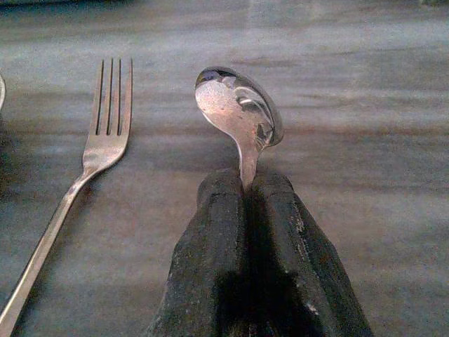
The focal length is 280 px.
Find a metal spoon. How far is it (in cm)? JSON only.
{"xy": [238, 108], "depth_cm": 12.2}
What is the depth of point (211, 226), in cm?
6.6
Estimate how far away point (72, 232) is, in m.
0.106
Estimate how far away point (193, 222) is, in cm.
7.1
